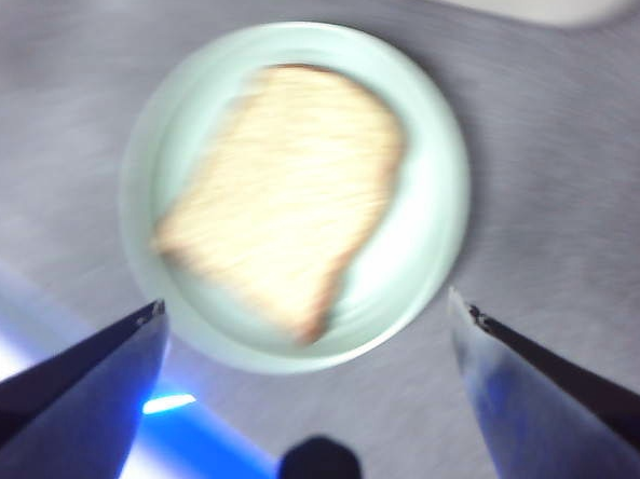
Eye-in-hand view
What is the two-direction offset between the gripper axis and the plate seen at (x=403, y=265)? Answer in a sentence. The gripper should go 5.1 cm right and 5.0 cm down.
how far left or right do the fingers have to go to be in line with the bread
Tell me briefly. 1.3 cm left, approximately.
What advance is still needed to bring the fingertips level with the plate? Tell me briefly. Around 12.8 cm to go.
